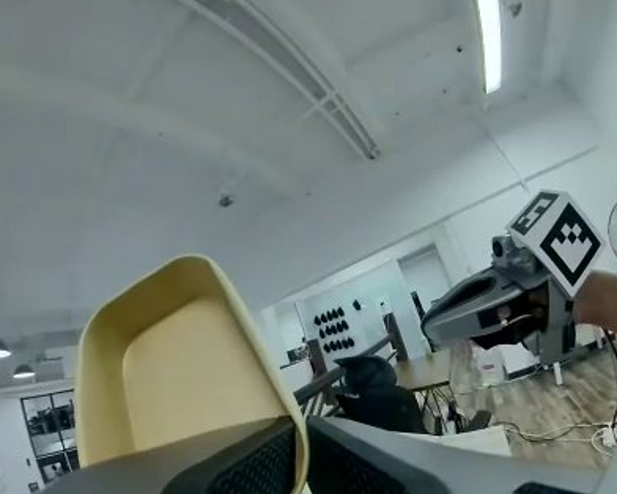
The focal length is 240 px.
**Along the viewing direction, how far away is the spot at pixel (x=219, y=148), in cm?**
270.7 cm

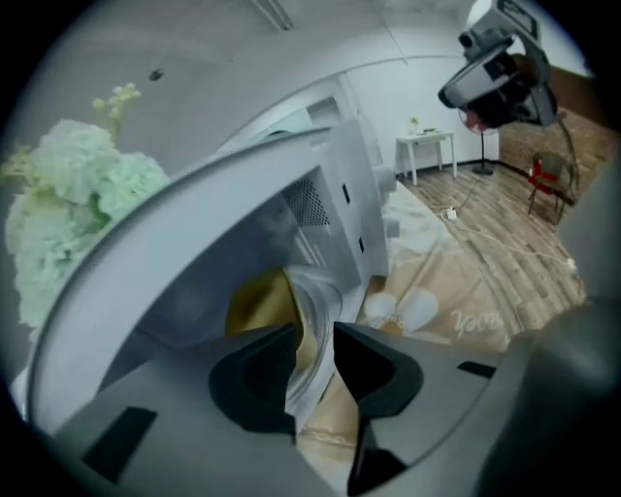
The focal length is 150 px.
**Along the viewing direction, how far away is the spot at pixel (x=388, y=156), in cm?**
233.0 cm

